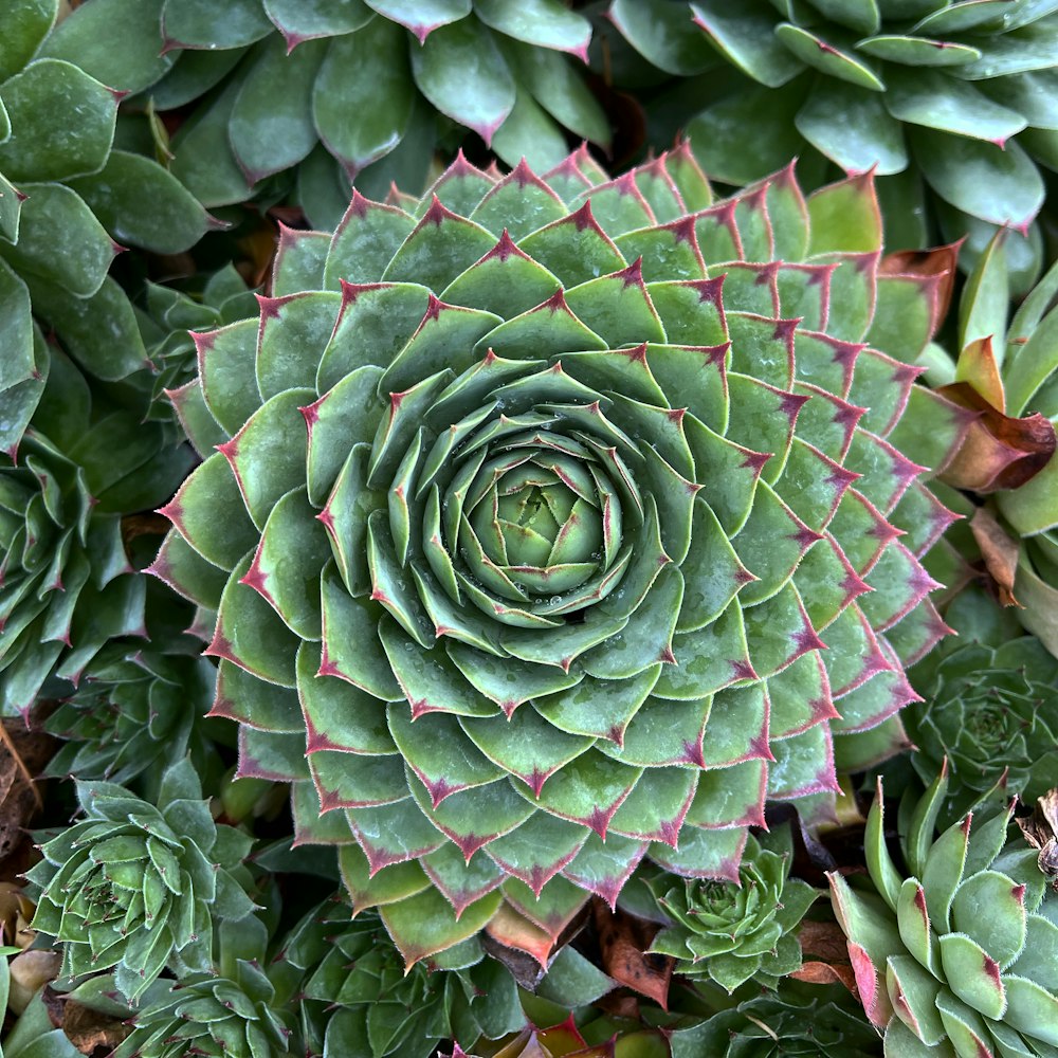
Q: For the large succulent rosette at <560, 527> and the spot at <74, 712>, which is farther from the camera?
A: the spot at <74, 712>
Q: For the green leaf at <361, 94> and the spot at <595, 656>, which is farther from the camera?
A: the green leaf at <361, 94>
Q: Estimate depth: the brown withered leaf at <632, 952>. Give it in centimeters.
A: 25.1 cm
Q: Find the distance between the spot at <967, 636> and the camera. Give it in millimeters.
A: 265 mm
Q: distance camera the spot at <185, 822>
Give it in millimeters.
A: 244 mm
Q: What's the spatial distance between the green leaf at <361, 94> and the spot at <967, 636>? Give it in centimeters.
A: 13.9 cm
